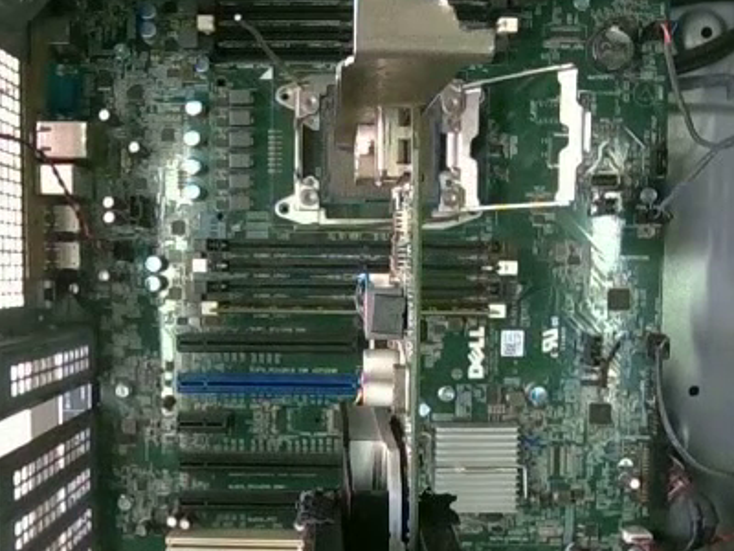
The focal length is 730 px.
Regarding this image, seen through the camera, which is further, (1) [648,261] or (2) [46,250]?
(1) [648,261]

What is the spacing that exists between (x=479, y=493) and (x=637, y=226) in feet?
0.506

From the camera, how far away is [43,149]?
330mm

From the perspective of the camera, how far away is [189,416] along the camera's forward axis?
0.358m

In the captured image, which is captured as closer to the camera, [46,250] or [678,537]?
[46,250]

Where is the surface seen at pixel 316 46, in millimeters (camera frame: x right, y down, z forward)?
(-25, -113, 361)

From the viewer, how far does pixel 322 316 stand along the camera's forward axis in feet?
1.188

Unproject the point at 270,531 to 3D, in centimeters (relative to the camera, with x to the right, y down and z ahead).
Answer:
(-4.9, 13.0, 35.9)

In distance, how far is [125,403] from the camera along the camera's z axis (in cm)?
36.3

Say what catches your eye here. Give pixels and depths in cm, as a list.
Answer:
- gpu (382, 485): 14.5 cm

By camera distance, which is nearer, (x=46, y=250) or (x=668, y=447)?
(x=46, y=250)

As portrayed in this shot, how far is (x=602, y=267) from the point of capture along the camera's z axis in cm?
36.5

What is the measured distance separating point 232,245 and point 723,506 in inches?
11.04

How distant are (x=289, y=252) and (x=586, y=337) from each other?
0.506 feet

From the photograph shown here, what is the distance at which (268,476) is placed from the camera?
36.3 centimetres

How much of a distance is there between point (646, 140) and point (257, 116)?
0.634ft

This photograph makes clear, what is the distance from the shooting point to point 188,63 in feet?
1.184

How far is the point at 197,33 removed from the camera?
1.168 ft
